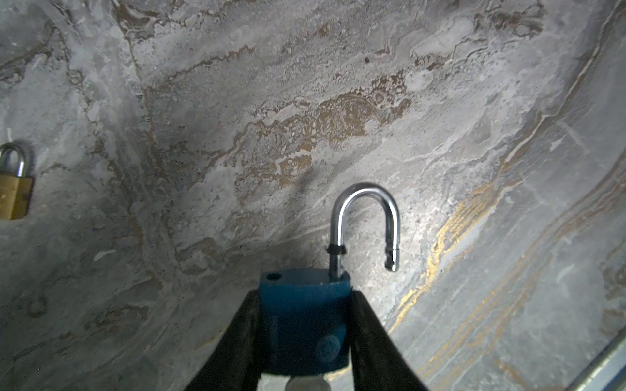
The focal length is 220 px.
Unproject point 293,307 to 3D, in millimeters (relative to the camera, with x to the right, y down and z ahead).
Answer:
(-5, 44, 82)

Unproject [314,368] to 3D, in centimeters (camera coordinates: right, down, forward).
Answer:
(0.3, 6.6, 8.4)

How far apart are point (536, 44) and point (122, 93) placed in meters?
0.258

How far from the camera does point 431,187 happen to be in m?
0.131

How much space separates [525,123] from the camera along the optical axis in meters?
0.131

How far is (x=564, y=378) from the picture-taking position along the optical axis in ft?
0.409

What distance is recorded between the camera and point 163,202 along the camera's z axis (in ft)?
0.444

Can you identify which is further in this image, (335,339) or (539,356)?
(539,356)

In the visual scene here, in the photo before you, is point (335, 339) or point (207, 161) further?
point (207, 161)

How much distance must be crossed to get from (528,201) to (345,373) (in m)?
0.143

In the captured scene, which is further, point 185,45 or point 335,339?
point 185,45

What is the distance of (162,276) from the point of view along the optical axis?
0.134 metres

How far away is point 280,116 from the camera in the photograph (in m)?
0.135

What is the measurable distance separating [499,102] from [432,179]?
0.059m

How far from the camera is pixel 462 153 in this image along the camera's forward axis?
0.431 ft

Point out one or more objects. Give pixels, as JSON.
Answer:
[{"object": "silver shackle", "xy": [393, 225]}]

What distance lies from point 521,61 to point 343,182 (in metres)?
0.128

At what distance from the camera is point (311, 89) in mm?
136
